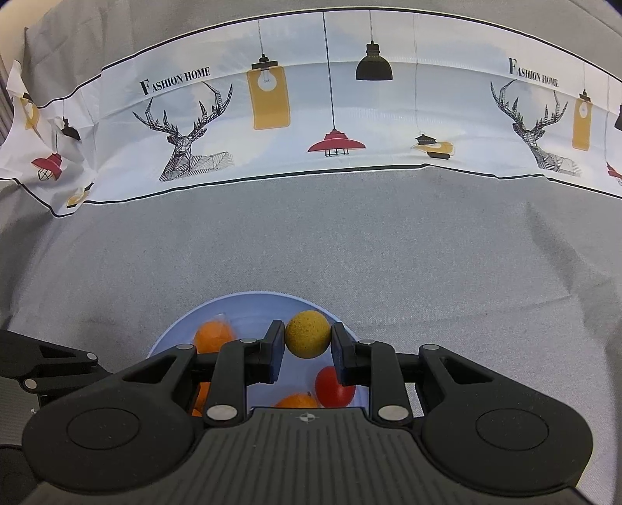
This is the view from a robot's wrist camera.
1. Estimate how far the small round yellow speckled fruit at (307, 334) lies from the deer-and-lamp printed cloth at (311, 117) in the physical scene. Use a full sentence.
From the deer-and-lamp printed cloth at (311, 117) to the small round yellow speckled fruit at (307, 334) it is 15.5 inches.
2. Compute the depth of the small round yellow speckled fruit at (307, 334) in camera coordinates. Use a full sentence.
The depth of the small round yellow speckled fruit at (307, 334) is 5.3 inches.
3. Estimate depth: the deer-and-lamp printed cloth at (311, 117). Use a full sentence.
Relative to the camera, the deer-and-lamp printed cloth at (311, 117) sits at a depth of 16.8 inches.
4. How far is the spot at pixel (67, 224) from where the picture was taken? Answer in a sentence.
The distance from the camera to the spot at pixel (67, 224) comes out to 14.6 inches.
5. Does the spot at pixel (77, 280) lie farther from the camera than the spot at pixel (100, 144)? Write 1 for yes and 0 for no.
0
